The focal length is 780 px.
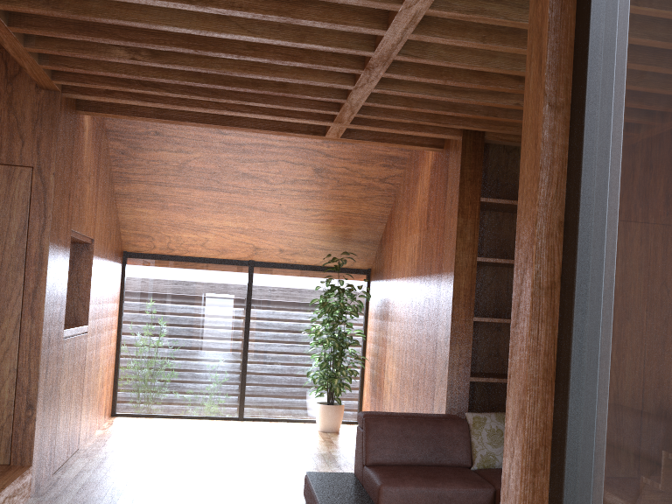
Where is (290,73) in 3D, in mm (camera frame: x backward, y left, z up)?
(-3930, 226, 886)

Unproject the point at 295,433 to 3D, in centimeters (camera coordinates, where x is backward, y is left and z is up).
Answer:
(-697, 37, -164)

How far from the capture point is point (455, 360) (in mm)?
4786

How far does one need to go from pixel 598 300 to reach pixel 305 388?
21.4ft

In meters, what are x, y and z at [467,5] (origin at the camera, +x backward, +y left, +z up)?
(-2.90, -0.49, 0.92)

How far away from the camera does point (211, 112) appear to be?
4772 mm

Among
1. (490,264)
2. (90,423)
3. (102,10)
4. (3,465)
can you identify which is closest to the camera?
(102,10)

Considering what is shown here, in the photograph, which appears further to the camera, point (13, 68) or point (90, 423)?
point (90, 423)

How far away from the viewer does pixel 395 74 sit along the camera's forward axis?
371cm

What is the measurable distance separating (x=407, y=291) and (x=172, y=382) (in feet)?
8.92

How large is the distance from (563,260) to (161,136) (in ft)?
17.0

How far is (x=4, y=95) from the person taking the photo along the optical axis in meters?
4.52

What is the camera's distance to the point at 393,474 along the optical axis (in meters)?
4.01

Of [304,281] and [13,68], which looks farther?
[304,281]

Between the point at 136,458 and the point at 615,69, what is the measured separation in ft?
16.3

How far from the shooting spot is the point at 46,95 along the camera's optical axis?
4.55m

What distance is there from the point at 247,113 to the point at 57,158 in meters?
1.11

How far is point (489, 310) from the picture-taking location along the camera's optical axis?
527 cm

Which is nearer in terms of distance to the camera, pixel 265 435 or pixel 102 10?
pixel 102 10

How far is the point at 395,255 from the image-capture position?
21.8 ft

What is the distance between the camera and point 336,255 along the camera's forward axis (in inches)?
298

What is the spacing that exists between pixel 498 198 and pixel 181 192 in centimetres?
284

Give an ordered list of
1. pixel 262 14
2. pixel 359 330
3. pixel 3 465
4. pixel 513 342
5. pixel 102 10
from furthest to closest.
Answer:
pixel 359 330
pixel 3 465
pixel 102 10
pixel 262 14
pixel 513 342
